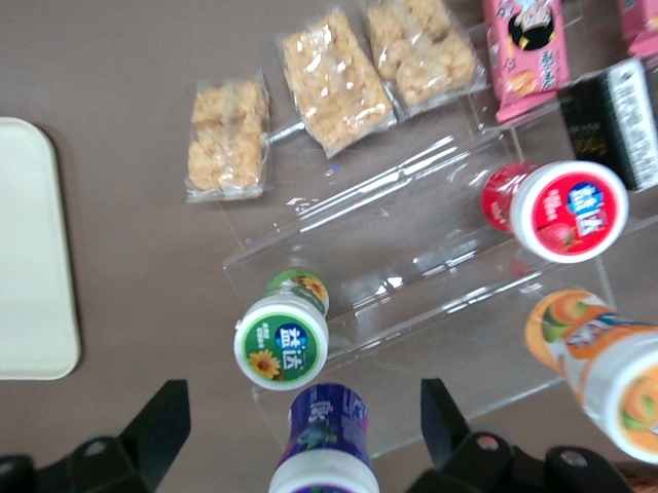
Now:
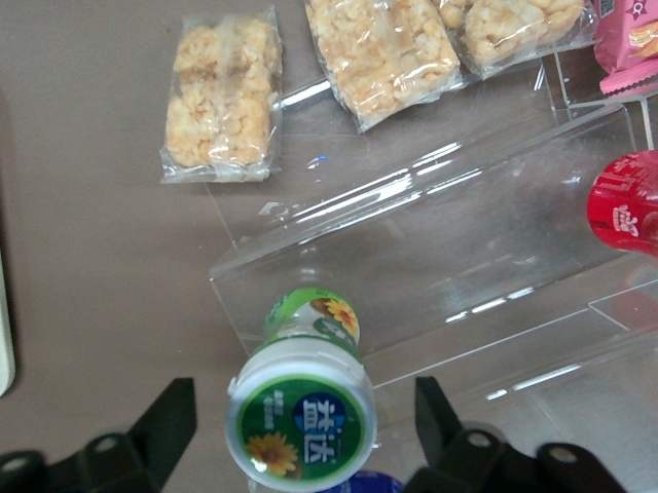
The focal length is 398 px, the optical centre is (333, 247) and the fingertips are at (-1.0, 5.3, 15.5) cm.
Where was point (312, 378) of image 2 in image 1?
[285, 314]
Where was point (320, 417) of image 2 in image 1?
[291, 339]
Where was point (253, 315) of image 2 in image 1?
[254, 292]
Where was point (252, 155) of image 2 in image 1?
[249, 179]
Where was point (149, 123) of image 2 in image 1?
[176, 160]
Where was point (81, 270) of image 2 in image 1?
[128, 271]
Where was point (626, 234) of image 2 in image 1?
[499, 220]
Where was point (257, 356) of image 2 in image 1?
[252, 306]
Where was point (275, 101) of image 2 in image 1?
[264, 138]
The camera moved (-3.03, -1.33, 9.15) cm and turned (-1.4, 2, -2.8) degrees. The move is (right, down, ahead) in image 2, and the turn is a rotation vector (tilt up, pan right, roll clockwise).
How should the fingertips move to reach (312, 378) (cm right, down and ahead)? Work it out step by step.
Same point in image 1: (285, 314)
Lens distortion: small
Corrected for the turn = (285, 314) rotated by (1.4, -2, 2.8) degrees = (268, 302)
Parallax in y = 302 - 378 = -76 px
Pixels from centre = 302 - 247 = 55 px
Depth = (focal length * move down - pixels from centre * move ahead) / parallax = (398 * (-1.33) - 55 * 9.15) / (-76) = (-529.34 - 503.25) / (-76) = -1032.59 / (-76) = 13.6 cm
Right of the camera = (x - centre x) * depth / focal length = (312 - 333) * 13.6 / 398 = -0.7 cm
Down from the camera = (y - centre y) * depth / focal length = (378 - 247) * 13.6 / 398 = 4.5 cm
From the fingertips = (right, down, depth) - fingertips = (-0.7, 4.5, 13.6) - (-1.0, 5.3, 15.5) = (0.3, -0.8, -1.9) cm
Between the fingers? maybe
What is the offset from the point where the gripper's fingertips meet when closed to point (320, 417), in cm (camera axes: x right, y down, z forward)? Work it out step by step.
Same point in image 1: (291, 339)
Lens distortion: small
Corrected for the turn = (291, 339) rotated by (1.4, -2, 2.8) degrees = (273, 327)
Parallax in y = 327 - 417 = -90 px
Pixels from centre = 327 - 247 = 80 px
Depth = (focal length * move down - pixels from centre * move ahead) / parallax = (398 * (-1.33) - 80 * 9.15) / (-90) = (-529.34 - 732) / (-90) = -1261.34 / (-90) = 14.0 cm
Right of the camera = (x - centre x) * depth / focal length = (320 - 333) * 14.0 / 398 = -0.5 cm
Down from the camera = (y - centre y) * depth / focal length = (417 - 247) * 14.0 / 398 = 6.0 cm
From the fingertips = (right, down, depth) - fingertips = (-0.5, 6.0, 14.0) - (-1.0, 5.3, 15.5) = (0.5, 0.7, -1.5) cm
Between the fingers? yes
